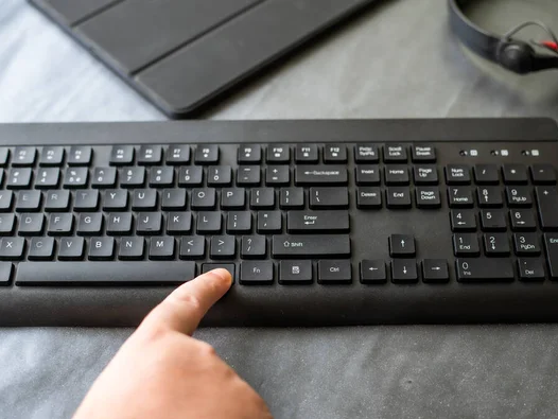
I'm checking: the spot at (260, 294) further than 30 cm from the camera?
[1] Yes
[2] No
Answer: 1
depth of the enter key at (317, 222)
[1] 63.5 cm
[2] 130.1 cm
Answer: 1
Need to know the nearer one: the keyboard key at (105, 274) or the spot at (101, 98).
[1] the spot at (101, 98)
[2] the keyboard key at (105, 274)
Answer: 2
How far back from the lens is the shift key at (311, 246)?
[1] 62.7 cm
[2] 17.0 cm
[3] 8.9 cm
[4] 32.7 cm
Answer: 1
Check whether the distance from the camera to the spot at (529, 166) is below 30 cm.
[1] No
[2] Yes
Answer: 1
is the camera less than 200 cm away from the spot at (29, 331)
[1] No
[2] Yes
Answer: 2
